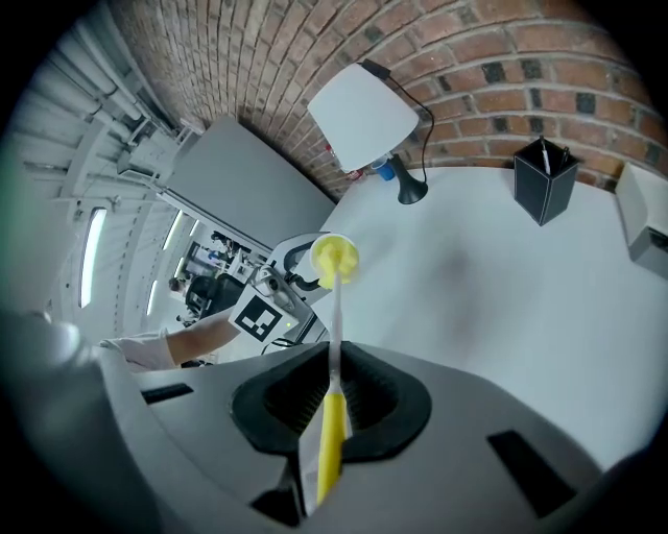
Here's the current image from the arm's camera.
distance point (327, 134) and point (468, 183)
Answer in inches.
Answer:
About 14.4 inches.
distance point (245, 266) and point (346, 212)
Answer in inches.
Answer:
About 116.0 inches.
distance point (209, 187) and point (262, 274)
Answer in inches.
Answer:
About 30.6 inches.
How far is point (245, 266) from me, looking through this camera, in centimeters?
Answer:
About 291.6 centimeters.
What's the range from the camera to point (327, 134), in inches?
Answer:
About 11.4 inches.
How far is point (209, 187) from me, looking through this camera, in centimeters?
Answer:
About 62.3 centimeters.
